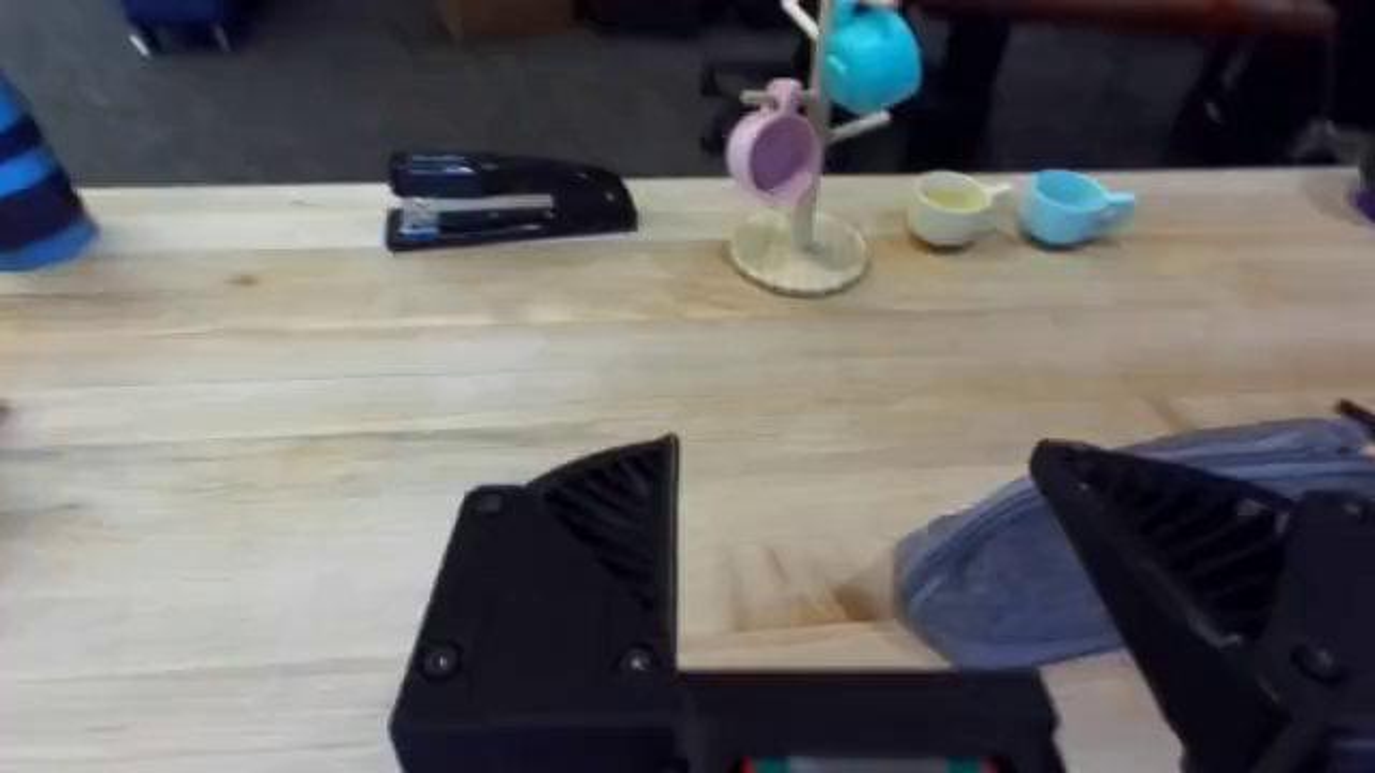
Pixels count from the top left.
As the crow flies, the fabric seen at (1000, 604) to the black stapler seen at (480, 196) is 43 cm.
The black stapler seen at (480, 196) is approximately 6 cm in width.
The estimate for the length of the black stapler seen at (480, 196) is 17 cm.
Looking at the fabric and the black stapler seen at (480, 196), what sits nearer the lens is the fabric.
